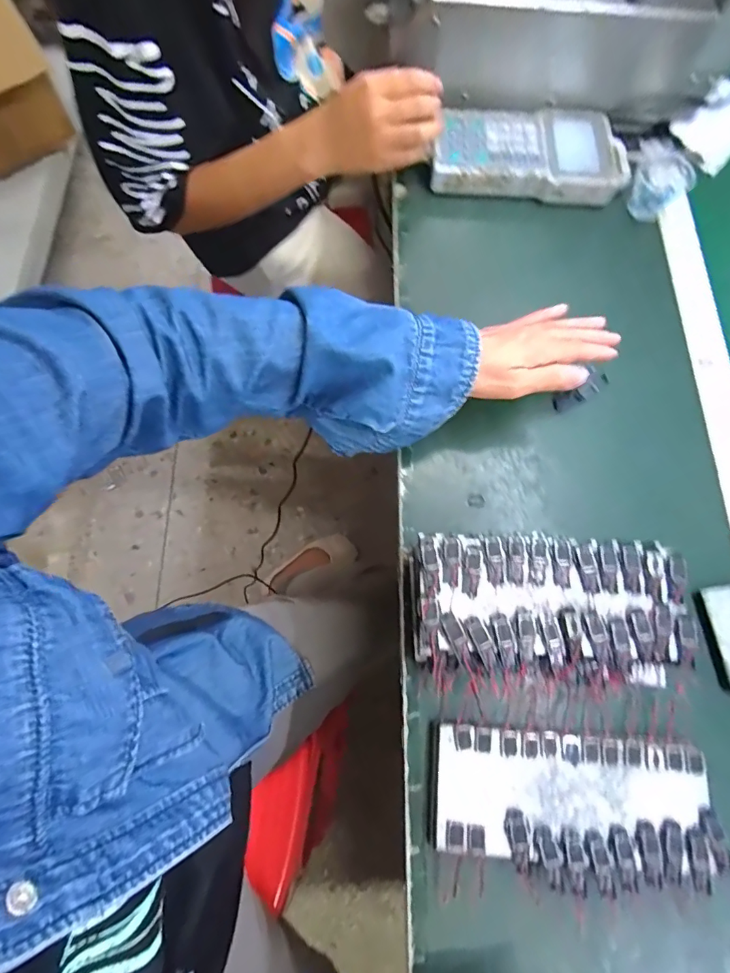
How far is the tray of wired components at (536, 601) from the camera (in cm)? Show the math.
Opposite edges: (411, 602), (694, 620)
Real size ≈ 22.4 cm
Size in pixels = √((694 - 411)² + (620 - 602)²) = 284 px
Focal length ≈ 460 px
Distance from the camera = focal length × real size / size in pixels = 460 × 22.4 / 284 = 36.3 cm
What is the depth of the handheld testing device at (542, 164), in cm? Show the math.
Opposite edges: (433, 150), (629, 164)
Real size ≈ 22.3 cm
Size in pixels = √((629 - 433)² + (164 - 150)²) = 196 px
Distance from the camera = focal length × real size / size in pixels = 460 × 22.3 / 196 = 52.3 cm
